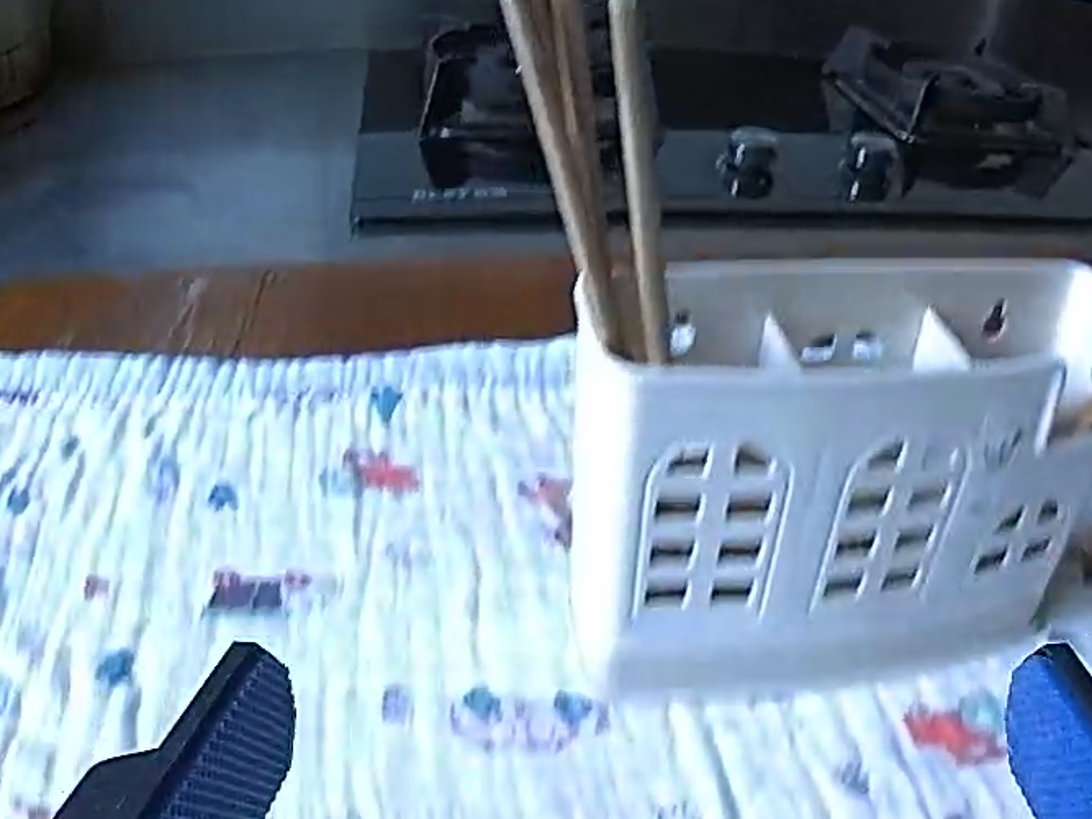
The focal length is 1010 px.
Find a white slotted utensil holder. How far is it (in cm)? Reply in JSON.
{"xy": [845, 488], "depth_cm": 30.9}
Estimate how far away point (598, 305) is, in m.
0.275
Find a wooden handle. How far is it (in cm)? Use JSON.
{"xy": [644, 282], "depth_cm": 26.3}
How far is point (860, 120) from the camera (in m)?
0.967
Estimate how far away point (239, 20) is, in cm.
97.9
